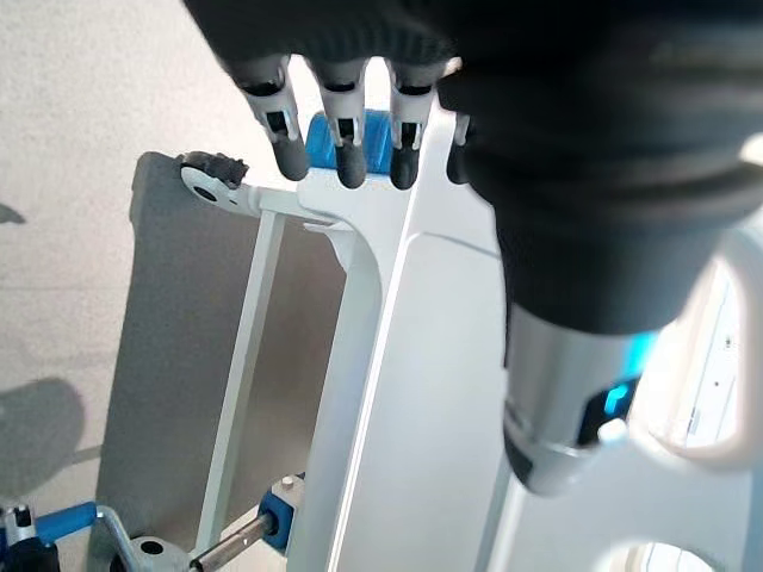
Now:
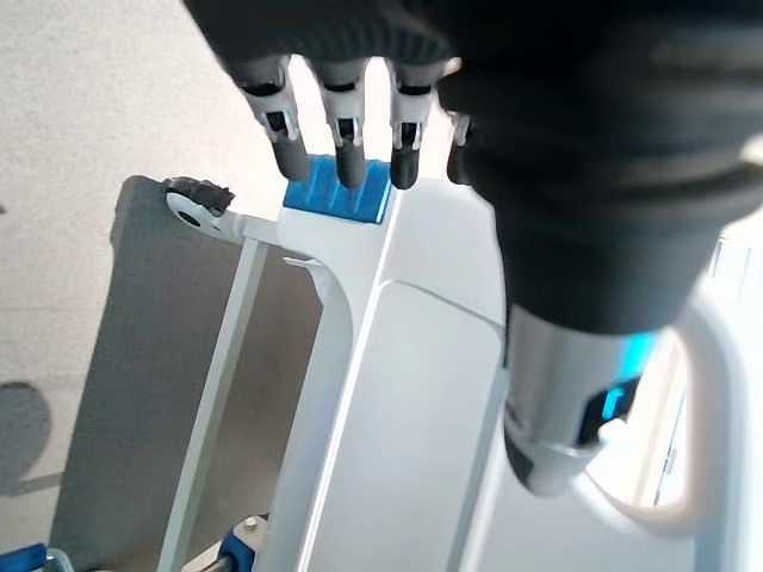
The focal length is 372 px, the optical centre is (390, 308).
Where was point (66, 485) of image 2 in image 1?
[105, 458]
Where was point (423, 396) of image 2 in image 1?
[456, 351]
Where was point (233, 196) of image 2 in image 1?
[247, 167]
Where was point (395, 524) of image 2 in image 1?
[432, 477]
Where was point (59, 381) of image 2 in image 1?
[91, 358]
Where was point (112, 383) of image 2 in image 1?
[143, 359]
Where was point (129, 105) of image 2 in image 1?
[137, 78]
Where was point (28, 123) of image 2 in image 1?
[40, 100]
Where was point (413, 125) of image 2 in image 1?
on the gripper
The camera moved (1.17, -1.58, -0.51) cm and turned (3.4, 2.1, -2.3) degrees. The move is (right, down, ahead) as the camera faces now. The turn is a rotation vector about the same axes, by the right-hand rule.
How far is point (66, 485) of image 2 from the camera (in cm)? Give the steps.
Same point in image 1: (105, 458)
Lens distortion: small
With the camera's turn undone = (105, 458) rotated by (-3.4, -2.1, 2.3) degrees = (68, 477)
Shift in y = 477 - 485 = -8 px, too small to triangulate
Estimated depth: about 55.7 cm
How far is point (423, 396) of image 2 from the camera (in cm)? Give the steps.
Same point in image 1: (456, 351)
Lens distortion: small
With the camera's turn undone = (456, 351) rotated by (-3.4, -2.1, 2.3) degrees = (440, 376)
Shift in y = 376 - 396 = -20 px
Pixels from centre = 376 - 308 = 68 px
Depth = (focal length * move down - pixels from centre * move ahead) / shift = (372 * (-1.58) - 68 * (-0.51)) / (-20) = (-587.76 - (-34.68)) / (-20) = -553.08 / (-20) = 27.7 cm
